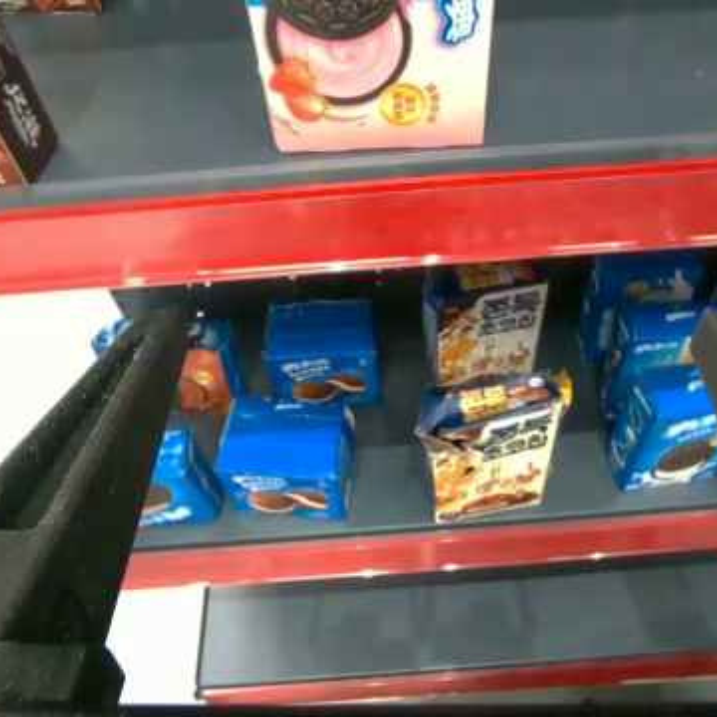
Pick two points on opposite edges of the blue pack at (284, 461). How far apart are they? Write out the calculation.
Actual span: about 10.2 cm
Edges: (281, 513), (289, 404)
Span in pixels = sqrt((289 - 281)^2 + (513 - 404)^2) = 109 px
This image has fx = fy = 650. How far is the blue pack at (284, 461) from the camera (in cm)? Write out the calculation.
Depth = focal length * actual span / span in pixels = 650 * 10.2 / 109 = 60.8 cm
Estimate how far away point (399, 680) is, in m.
0.912
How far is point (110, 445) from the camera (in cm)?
9.3
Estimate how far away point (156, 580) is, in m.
0.612
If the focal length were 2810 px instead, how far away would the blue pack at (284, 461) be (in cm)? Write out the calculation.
Depth = focal length * actual span / span in pixels = 2810 * 10.2 / 109 = 263.0 cm
